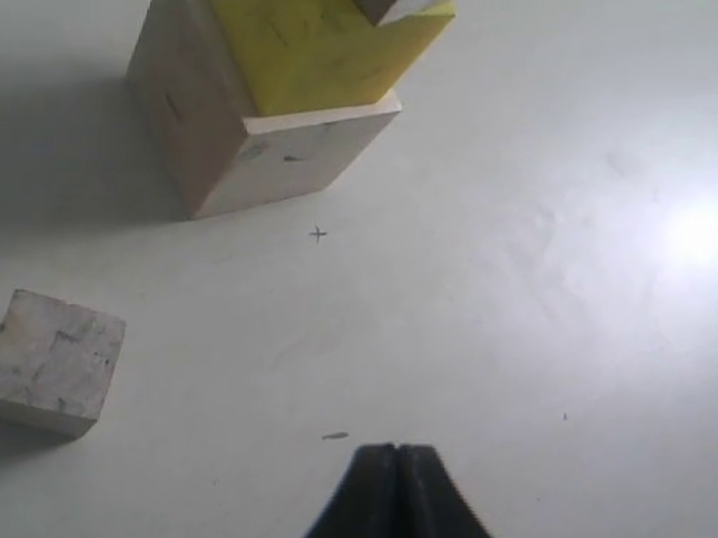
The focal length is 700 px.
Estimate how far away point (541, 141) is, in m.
0.48
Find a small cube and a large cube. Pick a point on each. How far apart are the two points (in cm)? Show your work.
Small cube: at (47, 377), depth ≈ 24.2 cm
Large cube: at (234, 157), depth ≈ 28.4 cm
Gap across the image ≈ 10.0 cm
Depth gap = 28.4 − 24.2 = 4.2 cm
Total distance = √(gap across the image² + depth gap²) = √(10.0² + 4.2²) = 10.8 cm
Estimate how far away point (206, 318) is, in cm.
32.0
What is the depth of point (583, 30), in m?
0.55
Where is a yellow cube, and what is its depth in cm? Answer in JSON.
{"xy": [307, 56], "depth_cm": 24.4}
